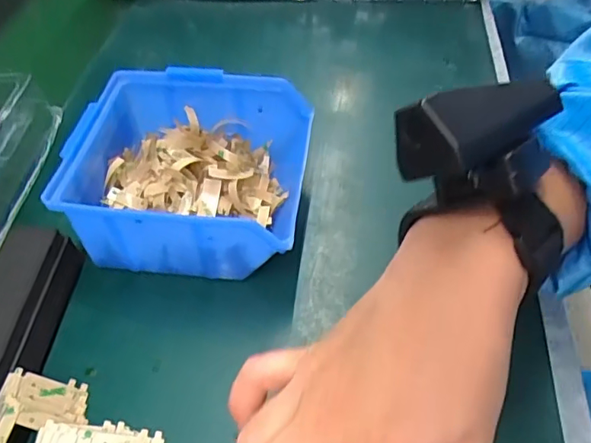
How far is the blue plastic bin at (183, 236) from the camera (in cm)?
32.9
